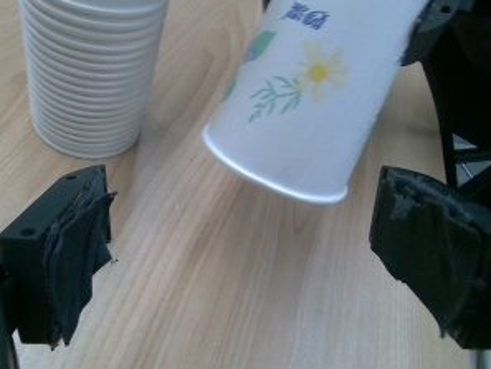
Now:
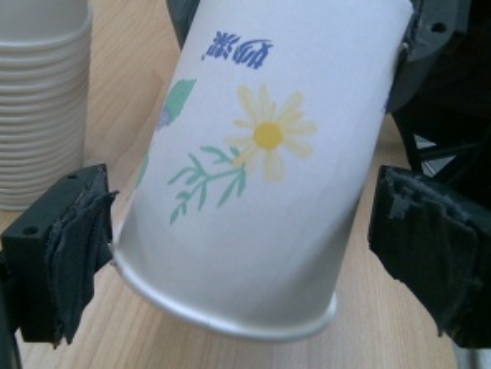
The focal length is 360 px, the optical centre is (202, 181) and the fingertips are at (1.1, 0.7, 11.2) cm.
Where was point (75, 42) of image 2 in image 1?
[154, 13]
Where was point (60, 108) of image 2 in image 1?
[135, 69]
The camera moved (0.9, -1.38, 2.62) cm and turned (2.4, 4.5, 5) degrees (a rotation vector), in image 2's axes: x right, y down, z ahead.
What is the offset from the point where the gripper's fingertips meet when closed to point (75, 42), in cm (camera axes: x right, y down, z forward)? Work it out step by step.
Same point in image 1: (154, 13)
Lens distortion: small
With the camera's turn undone = (154, 13) rotated by (-2.4, -4.5, -5) degrees = (112, 35)
Parallax in x = 112 - 75 = 37 px
Pixels from centre = 112 - 202 = -90 px
Depth = (focal length · move right - pixels from centre · move ahead) / parallax = (360 · 0.9 - (-90) · 2.62) / 37 = (324 - (-235.8)) / 37 = 559.8 / 37 = 15.1 cm
Right of the camera = (x - centre x) · depth / focal length = (75 - 202) · 15.1 / 360 = -5.3 cm
Down from the camera = (y - centre y) · depth / focal length = (42 - 181) · 15.1 / 360 = -5.8 cm
Offset = (right, down, depth) - fingertips = (-5.3, -5.8, 15.1) - (1.1, 0.7, 11.2) = (-6.4, -6.5, 3.9) cm
Between the fingers? no
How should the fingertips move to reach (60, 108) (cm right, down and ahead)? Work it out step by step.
Same point in image 1: (135, 69)
Lens distortion: small
With the camera's turn undone = (135, 69) rotated by (-2.4, -4.5, -5) degrees = (97, 91)
Parallax in x = 97 - 60 = 37 px
Pixels from centre = 97 - 202 = -105 px
Depth = (focal length · move right - pixels from centre · move ahead) / parallax = (360 · 0.9 - (-105) · 2.62) / 37 = (324 - (-275.1)) / 37 = 599.1 / 37 = 16.2 cm
Right of the camera = (x - centre x) · depth / focal length = (60 - 202) · 16.2 / 360 = -6.4 cm
Down from the camera = (y - centre y) · depth / focal length = (108 - 181) · 16.2 / 360 = -3.3 cm
Offset = (right, down, depth) - fingertips = (-6.4, -3.3, 16.2) - (1.1, 0.7, 11.2) = (-7.5, -4.0, 5.0) cm
Between the fingers? no
